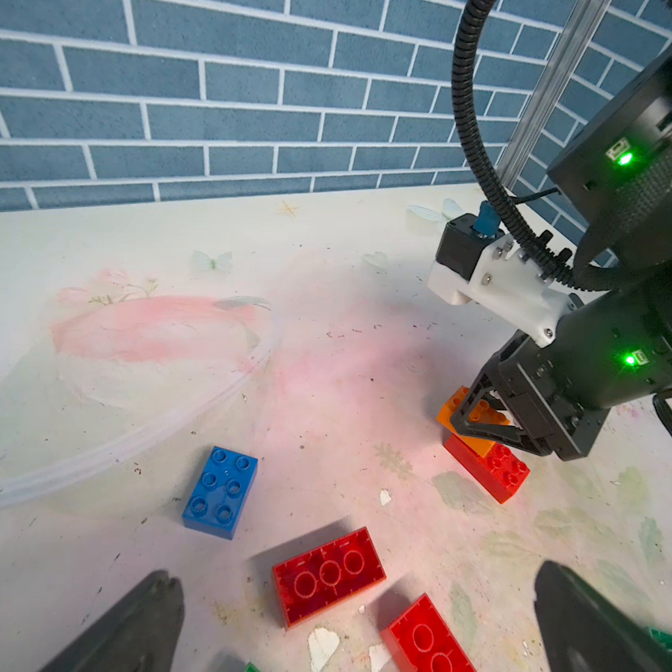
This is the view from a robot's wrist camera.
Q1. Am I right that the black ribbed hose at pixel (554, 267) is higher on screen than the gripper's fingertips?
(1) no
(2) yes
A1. 2

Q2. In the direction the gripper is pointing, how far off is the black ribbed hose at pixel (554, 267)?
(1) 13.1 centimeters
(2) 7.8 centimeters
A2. 1

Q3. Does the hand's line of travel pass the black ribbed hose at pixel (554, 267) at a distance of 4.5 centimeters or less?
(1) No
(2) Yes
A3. 1

